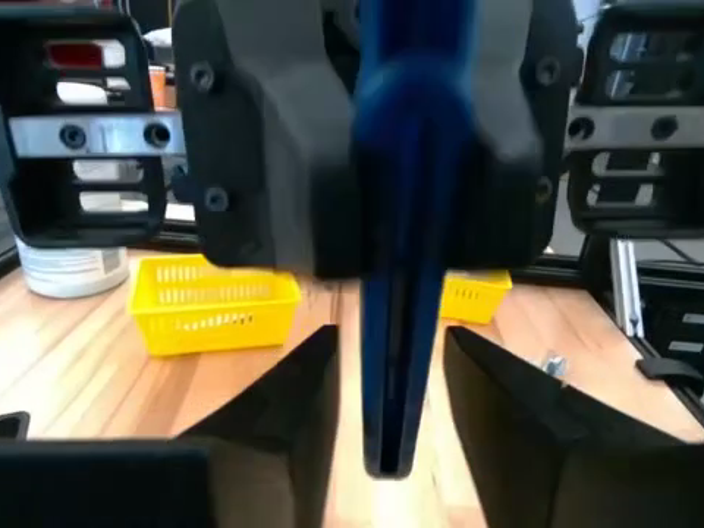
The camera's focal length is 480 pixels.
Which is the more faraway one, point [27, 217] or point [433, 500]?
Point [433, 500].

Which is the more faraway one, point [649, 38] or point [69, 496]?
Point [649, 38].

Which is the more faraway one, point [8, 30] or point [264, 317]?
Point [264, 317].

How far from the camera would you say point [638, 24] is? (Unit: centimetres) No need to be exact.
12 centimetres.

